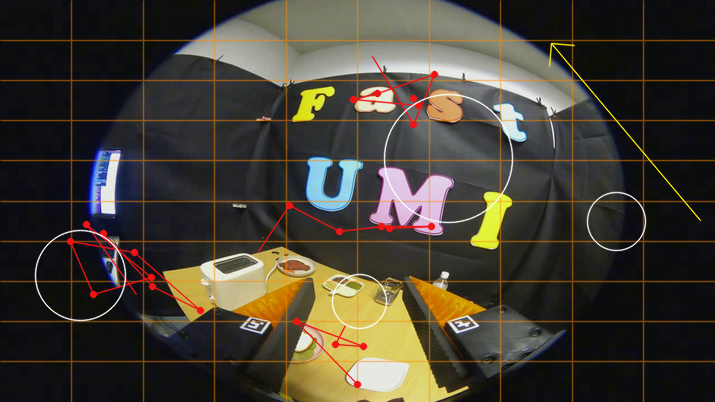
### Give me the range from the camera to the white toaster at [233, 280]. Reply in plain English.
From the lens, the white toaster at [233, 280] is about 14.2 inches away.

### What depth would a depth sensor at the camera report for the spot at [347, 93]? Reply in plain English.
From the viewpoint of this photo, the spot at [347, 93] is 35.4 inches away.

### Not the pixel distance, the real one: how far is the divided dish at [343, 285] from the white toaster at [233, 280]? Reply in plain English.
The distance of the divided dish at [343, 285] from the white toaster at [233, 280] is about 17.8 inches.

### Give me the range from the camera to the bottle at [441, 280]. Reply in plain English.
In this image, the depth of the bottle at [441, 280] is roughly 22.5 inches.

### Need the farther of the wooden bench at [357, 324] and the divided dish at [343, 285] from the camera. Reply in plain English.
Of the wooden bench at [357, 324] and the divided dish at [343, 285], the camera is farther from the divided dish.

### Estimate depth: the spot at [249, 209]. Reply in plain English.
The spot at [249, 209] appears at a camera distance of 42.1 inches.

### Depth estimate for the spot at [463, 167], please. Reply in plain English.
Along the camera's viewing axis, the spot at [463, 167] is 28.0 inches out.

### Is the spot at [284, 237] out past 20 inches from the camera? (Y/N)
Y

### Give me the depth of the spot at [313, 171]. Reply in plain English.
The photo places the spot at [313, 171] at a depth of 37.9 inches.

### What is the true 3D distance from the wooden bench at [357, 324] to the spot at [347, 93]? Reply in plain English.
Going straight from the wooden bench at [357, 324] to the spot at [347, 93] covers 50.9 inches.

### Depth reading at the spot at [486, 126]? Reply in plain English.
The distance from the camera to the spot at [486, 126] is 25.8 inches.

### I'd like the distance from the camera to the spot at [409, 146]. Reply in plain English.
The distance from the camera to the spot at [409, 146] is 31.2 inches.

